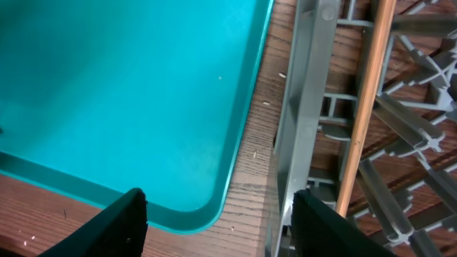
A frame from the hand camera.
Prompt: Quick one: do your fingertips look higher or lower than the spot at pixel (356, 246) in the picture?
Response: The fingertips are higher in the picture.

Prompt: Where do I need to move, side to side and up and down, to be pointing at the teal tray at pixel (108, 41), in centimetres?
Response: The alignment correction needed for the teal tray at pixel (108, 41) in the gripper frame is 10 centimeters left and 2 centimeters up.

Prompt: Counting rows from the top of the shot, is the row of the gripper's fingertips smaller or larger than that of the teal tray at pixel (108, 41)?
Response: The row number is larger for the gripper's fingertips.

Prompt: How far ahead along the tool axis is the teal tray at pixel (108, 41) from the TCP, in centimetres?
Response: Along where the gripper points, the separation between its tips and the teal tray at pixel (108, 41) is 17 centimeters.

